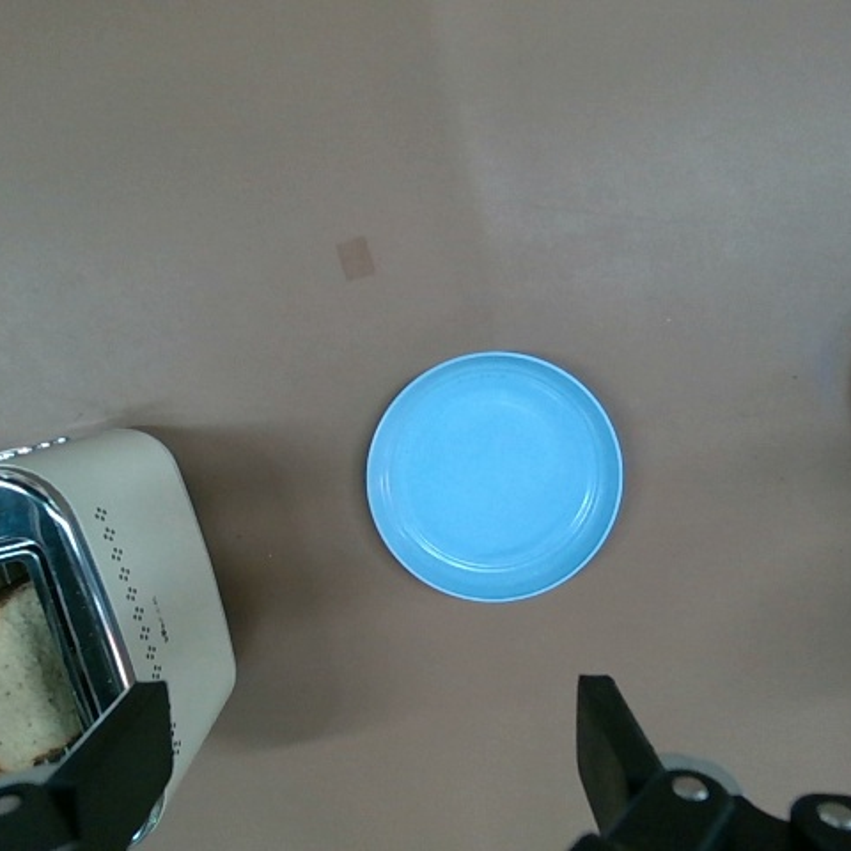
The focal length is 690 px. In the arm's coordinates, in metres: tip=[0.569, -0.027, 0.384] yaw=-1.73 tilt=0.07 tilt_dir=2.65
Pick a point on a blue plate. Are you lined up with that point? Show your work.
Blue plate: pixel (493, 477)
Going straight down, the gripper lands at: (421, 435)
Error right in the image ≈ 0.057 m
Error up in the image ≈ -0.035 m
Image right, in the arm's axes = (cos(yaw), sin(yaw)) = (cos(-1.73), sin(-1.73)) = (-0.159, -0.987)
Image up, in the arm's axes = (-sin(yaw), cos(yaw)) = (0.987, -0.159)
Move = error right × image right + error up × image up = 0.057 × (-0.159, -0.987) + (-0.035) × (0.987, -0.159) = (-0.044, -0.051) m
Goal = tip + move = (0.569, -0.027) + (-0.044, -0.051) = (0.525, -0.078) m
Distance to move = √((-0.044)² + (-0.051)²) = 0.067 m
Lined up (within 0.02 m)? 0.067 ≥ 0.02, so no
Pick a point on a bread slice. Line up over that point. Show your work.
Bread slice: pixel (0, 683)
Going straight down, the gripper lands at: (421, 435)
Error right in the image ≈ -0.227 m
Error up in the image ≈ -0.102 m
Image right, in the arm's axes = (cos(yaw), sin(yaw)) = (cos(-1.73), sin(-1.73)) = (-0.159, -0.987)
Image up, in the arm's axes = (-sin(yaw), cos(yaw)) = (0.987, -0.159)
Move = error right × image right + error up × image up = -0.227 × (-0.159, -0.987) + (-0.102) × (0.987, -0.159) = (-0.065, 0.240) m
Goal = tip + move = (0.569, -0.027) + (-0.065, 0.240) = (0.504, 0.213) m
Distance to move = √((-0.065)² + 0.240²) = 0.249 m
Lined up already (within 0.02 m)? 0.249 ≥ 0.02, so no
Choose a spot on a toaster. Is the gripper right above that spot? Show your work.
Toaster: pixel (87, 518)
Going straight down, the gripper lands at: (421, 435)
Error right in the image ≈ -0.190 m
Error up in the image ≈ -0.021 m
Image right, in the arm's axes = (cos(yaw), sin(yaw)) = (cos(-1.73), sin(-1.73)) = (-0.159, -0.987)
Image up, in the arm's axes = (-sin(yaw), cos(yaw)) = (0.987, -0.159)
Move = error right × image right + error up × image up = -0.190 × (-0.159, -0.987) + (-0.021) × (0.987, -0.159) = (0.009, 0.191) m
Goal = tip + move = (0.569, -0.027) + (0.009, 0.191) = (0.578, 0.164) m
Distance to move = √(0.009² + 0.191²) = 0.191 m
Lined up (within 0.02 m)? 0.191 ≥ 0.02, so no
